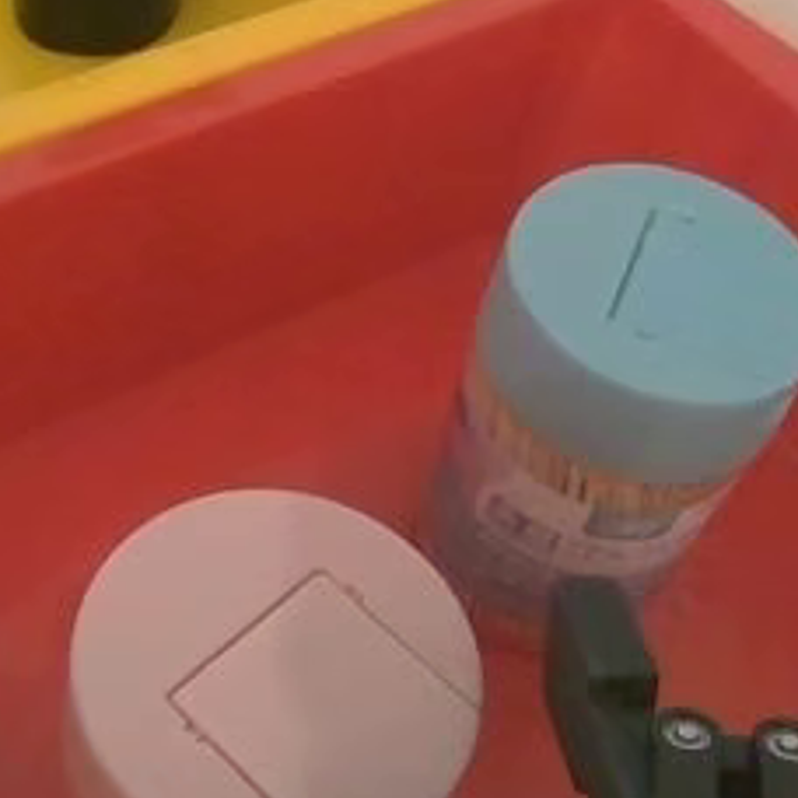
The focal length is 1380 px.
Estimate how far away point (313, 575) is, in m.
0.166
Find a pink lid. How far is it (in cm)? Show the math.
Position in the image: (278, 677)
Edges: (71, 701), (477, 701)
Span in pixels = 477 - 71 = 406 px
Actual span ~ 4.7 cm
Depth = focal length * actual span / span in pixels = 1380 * 4.7 / 406 = 16.0 cm
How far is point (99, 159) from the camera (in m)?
0.229
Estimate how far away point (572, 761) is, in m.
0.159
